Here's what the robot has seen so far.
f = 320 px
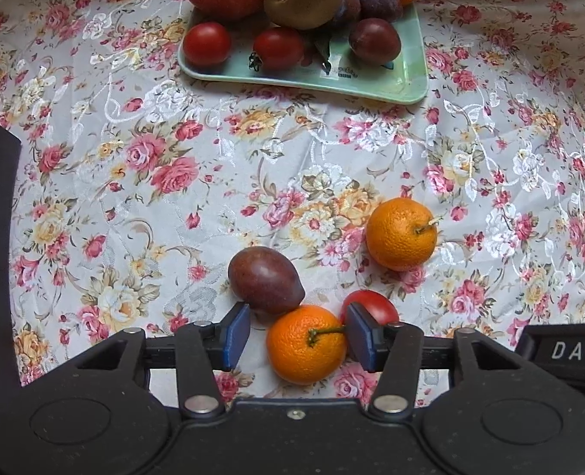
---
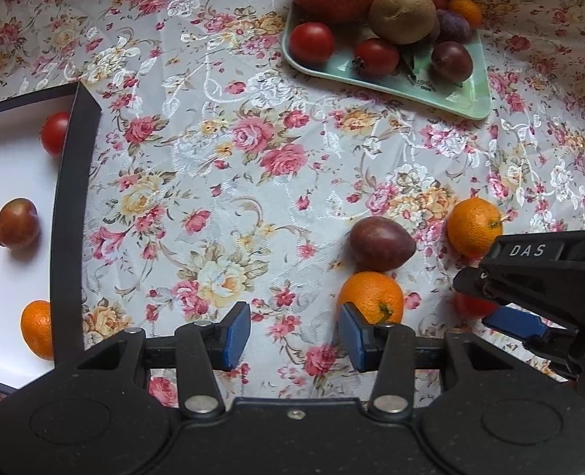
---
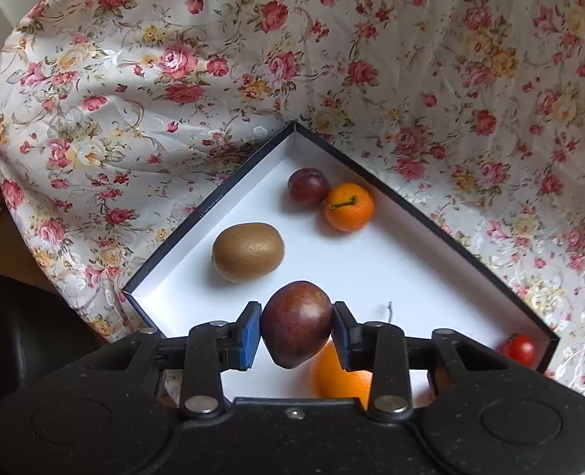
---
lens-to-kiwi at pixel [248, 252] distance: 23.4 cm.
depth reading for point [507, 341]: 22.7 cm.
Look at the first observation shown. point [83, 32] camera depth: 19.9 cm.
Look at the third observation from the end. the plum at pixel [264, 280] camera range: 16.0 cm.
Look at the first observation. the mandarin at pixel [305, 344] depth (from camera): 15.3 cm.
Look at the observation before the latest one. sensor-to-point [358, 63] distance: 20.8 cm.
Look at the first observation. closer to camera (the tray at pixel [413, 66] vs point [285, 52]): Point [285, 52].
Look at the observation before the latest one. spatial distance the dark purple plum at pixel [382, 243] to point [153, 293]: 14.4 cm.
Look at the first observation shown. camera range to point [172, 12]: 20.8 cm.
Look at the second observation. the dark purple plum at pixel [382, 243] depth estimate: 18.3 cm.
